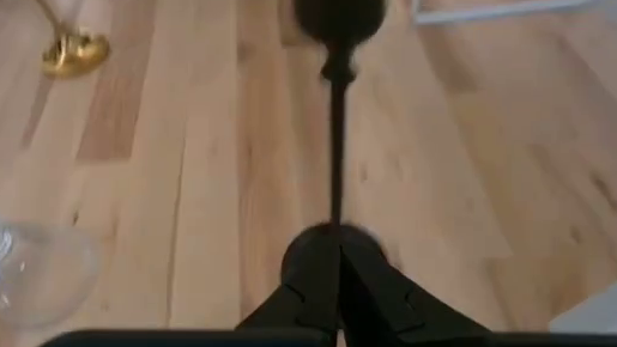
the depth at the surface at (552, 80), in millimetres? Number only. 331
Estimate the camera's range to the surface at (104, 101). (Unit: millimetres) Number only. 345
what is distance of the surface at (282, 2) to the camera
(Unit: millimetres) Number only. 419
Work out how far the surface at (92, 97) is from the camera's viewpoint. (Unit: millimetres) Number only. 349
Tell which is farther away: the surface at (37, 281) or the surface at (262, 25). surface at (262, 25)
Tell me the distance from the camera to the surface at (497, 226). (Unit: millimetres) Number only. 256
